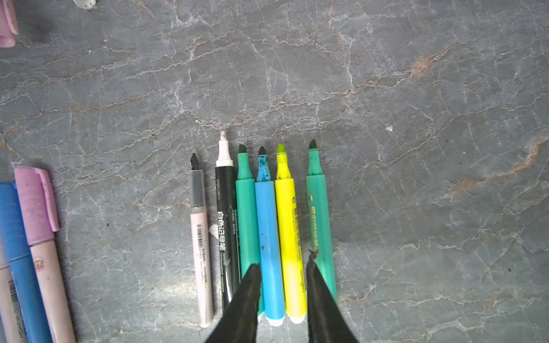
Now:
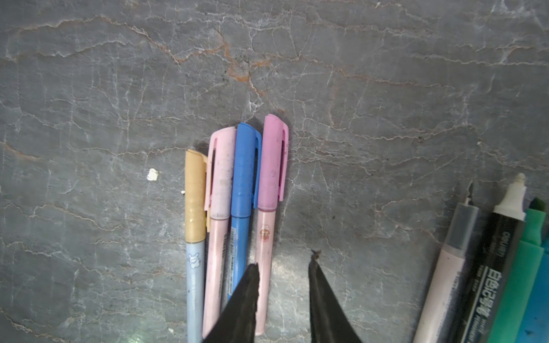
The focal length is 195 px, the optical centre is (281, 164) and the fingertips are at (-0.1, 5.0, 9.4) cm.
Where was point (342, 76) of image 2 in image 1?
[80, 113]
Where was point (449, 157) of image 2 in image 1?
[179, 140]
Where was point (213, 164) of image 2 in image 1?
out of view
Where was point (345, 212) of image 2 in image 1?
[116, 217]
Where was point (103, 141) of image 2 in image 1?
out of view
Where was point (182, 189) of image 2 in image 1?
out of view
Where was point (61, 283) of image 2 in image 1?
out of view
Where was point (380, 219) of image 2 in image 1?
[144, 210]
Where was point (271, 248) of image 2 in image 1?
[56, 274]
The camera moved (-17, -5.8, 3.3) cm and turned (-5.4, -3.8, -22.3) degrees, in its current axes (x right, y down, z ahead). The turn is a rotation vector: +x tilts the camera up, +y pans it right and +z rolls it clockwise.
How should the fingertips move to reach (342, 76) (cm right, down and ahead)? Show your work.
Same point in image 1: (80, 113)
Lens distortion: small
Without the rotation = (80, 113) rotated by (5.4, 3.8, 22.3) degrees = (133, 27)
Disparity in x = 133 − 342 = -209 px
Pixels from centre = 133 − 281 = -148 px
Depth = (focal length × move right − pixels from centre × move ahead) ÷ disparity = (195 × (-17) − (-148) × 3.3) ÷ (-209) = (-3315 − (-488.4)) ÷ (-209) = -2826.6 ÷ (-209) = 13.5 cm
Right of the camera ≈ 4.2 cm
Down from the camera ≈ -5.7 cm
Offset = (right, down, depth) − fingertips = (4.2, -5.7, 13.5) − (-0.1, 5.0, 9.4) = (4.3, -10.7, 4.1) cm
Between the fingers? no
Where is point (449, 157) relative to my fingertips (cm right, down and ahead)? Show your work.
Same point in image 1: (179, 140)
Lens distortion: small
Without the rotation = (179, 140) rotated by (5.4, 3.8, 22.3) degrees = (212, 88)
Disparity in x = 212 − 449 = -237 px
Pixels from centre = 212 − 281 = -69 px
Depth = (focal length × move right − pixels from centre × move ahead) ÷ disparity = (195 × (-17) − (-69) × 3.3) ÷ (-237) = (-3315 − (-227.7)) ÷ (-237) = -3087.3 ÷ (-237) = 13.0 cm
Right of the camera = (x − centre x) × depth ÷ focal length = (449 − 281) × 13.0 ÷ 195 = 11.2 cm
Down from the camera = (y − centre y) × depth ÷ focal length = (157 − 164) × 13.0 ÷ 195 = -0.5 cm
Offset = (right, down, depth) − fingertips = (11.2, -0.5, 13.0) − (-0.1, 5.0, 9.4) = (11.3, -5.5, 3.6) cm
Between the fingers? no
